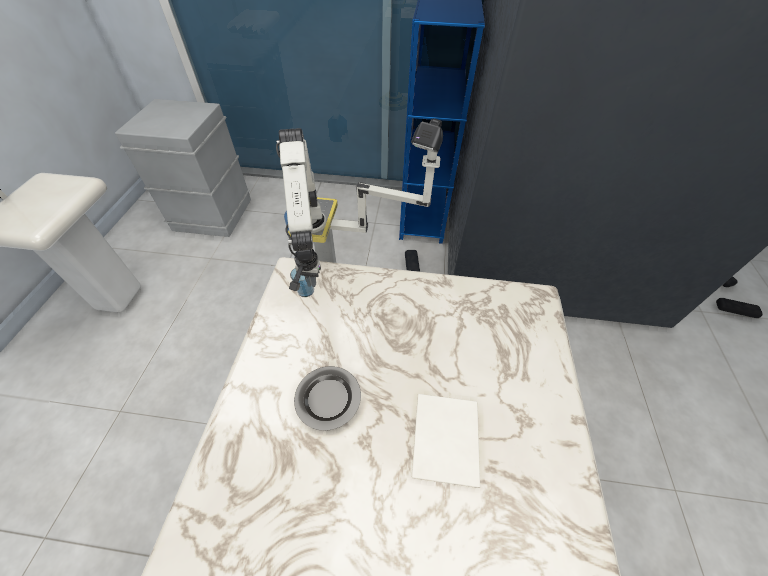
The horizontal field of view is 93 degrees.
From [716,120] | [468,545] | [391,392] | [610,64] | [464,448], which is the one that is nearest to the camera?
[468,545]

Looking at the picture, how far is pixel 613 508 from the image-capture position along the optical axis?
1793mm

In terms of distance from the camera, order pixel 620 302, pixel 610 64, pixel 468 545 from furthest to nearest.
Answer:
1. pixel 620 302
2. pixel 610 64
3. pixel 468 545

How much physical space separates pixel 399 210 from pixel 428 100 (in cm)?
104.5

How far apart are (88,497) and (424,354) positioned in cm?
184.9

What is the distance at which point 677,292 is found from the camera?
218.9cm

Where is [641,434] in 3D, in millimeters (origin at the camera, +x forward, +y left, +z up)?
(2020, -1430, -813)

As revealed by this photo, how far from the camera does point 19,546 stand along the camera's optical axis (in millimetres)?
1667

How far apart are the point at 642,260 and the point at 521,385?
133.6 cm

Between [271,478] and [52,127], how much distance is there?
2931 millimetres

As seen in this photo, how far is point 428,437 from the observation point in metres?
1.136

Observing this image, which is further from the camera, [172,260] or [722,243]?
[172,260]

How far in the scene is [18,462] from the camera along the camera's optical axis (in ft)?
6.199

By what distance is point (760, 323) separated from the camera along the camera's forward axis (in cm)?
250.1

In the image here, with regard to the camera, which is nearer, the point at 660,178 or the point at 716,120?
the point at 716,120

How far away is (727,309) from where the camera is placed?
2.525m

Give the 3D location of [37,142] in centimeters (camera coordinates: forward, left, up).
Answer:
(241.1, 229.7, 96.4)

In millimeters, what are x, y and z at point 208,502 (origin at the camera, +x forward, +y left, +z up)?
(1025, 494, -604)

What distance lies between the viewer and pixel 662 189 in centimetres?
169.1

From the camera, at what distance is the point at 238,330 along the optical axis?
2411 millimetres

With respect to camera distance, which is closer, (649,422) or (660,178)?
(660,178)

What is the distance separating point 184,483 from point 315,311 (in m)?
0.685

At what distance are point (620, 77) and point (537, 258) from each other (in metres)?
0.979
